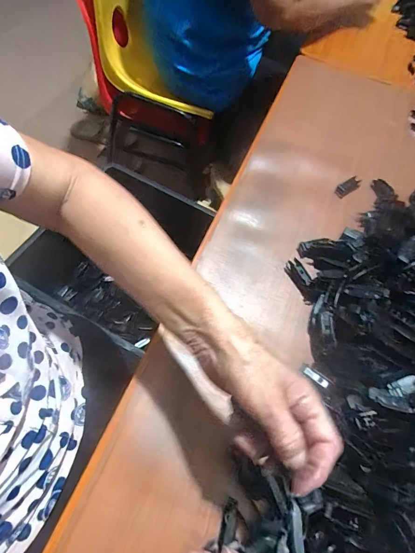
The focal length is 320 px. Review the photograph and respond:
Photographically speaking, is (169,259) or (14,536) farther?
(14,536)

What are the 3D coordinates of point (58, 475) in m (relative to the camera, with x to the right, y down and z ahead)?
(-0.182, 0.243, 0.395)

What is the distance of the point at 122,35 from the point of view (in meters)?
0.940

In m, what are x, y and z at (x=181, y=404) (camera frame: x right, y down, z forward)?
(-0.030, 0.146, 0.370)

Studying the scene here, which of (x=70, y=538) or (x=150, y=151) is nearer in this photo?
(x=70, y=538)

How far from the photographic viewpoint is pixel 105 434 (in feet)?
1.112

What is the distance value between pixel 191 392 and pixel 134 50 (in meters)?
1.017

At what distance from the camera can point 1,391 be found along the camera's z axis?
300 mm

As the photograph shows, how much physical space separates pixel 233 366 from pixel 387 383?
202 millimetres

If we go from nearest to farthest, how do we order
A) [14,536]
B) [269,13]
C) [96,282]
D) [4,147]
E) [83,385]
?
[4,147]
[14,536]
[83,385]
[269,13]
[96,282]

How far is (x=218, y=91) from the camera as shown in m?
0.909

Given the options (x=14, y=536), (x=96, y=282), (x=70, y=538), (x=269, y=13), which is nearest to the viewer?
(x=70, y=538)

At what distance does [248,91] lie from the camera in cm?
91.9

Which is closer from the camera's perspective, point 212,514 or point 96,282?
point 212,514

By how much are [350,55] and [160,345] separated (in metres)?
1.002

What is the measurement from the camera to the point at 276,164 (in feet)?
1.844

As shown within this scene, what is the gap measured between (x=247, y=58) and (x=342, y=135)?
1.222 ft

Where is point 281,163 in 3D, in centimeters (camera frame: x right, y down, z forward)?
(13.0, -19.6, 56.4)

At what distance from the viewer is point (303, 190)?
54.2 cm

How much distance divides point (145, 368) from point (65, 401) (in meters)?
0.120

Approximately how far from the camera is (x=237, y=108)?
0.959m

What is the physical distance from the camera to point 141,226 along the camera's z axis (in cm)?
29.9

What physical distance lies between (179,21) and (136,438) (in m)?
0.850
